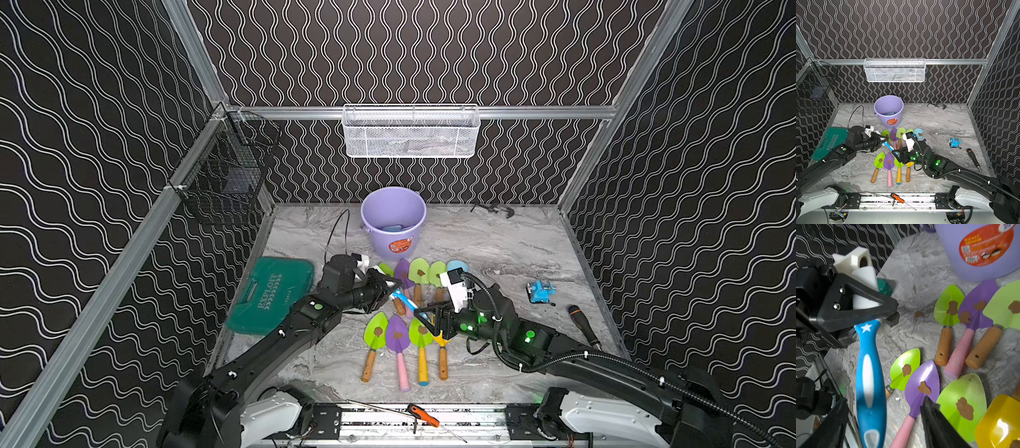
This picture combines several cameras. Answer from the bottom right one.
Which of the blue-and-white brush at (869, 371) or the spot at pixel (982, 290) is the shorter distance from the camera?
The blue-and-white brush at (869, 371) is closest.
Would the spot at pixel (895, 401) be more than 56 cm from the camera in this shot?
no
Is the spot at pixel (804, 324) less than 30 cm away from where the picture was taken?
yes
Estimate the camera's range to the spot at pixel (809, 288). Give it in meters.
About 0.108 m.
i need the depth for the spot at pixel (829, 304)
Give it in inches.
Somewhere near 4.6 in.
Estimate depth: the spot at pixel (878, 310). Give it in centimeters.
Around 12.9 cm.
